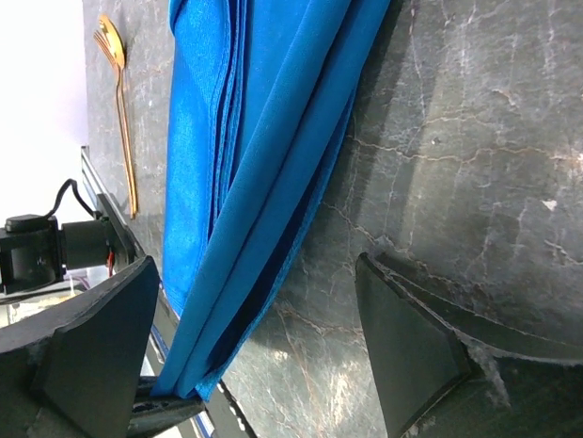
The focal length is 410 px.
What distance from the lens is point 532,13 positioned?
10.1cm

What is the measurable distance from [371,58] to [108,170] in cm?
49.9

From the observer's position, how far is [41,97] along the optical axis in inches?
26.25

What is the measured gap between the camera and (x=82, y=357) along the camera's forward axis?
0.269 feet

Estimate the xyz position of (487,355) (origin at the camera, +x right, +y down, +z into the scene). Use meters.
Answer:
(0.031, 0.022, 0.066)

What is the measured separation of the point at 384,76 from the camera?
0.139 m

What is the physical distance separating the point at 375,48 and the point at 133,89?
0.331 meters

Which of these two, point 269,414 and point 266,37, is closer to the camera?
point 266,37

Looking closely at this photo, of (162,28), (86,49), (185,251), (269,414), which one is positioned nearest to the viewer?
(269,414)

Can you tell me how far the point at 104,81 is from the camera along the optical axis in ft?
1.693

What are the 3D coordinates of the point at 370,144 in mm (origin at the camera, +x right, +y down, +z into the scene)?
(28, -27, 148)

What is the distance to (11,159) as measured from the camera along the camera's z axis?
678 mm

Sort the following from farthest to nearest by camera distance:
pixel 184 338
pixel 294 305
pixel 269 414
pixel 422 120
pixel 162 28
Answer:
pixel 162 28
pixel 269 414
pixel 294 305
pixel 184 338
pixel 422 120

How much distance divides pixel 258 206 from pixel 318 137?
3.1 cm

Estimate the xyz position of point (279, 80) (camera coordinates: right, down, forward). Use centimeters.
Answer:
(-0.4, -4.5, 13.2)

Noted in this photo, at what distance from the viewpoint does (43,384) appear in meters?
0.067

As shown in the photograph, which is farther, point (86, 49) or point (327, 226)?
point (86, 49)

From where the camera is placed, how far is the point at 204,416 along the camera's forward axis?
322mm

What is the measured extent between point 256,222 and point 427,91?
7.0 cm

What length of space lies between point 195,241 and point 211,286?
109 millimetres

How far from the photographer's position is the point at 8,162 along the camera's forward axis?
67.7cm

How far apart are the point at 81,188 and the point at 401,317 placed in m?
0.762

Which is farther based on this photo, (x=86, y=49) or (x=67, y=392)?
(x=86, y=49)
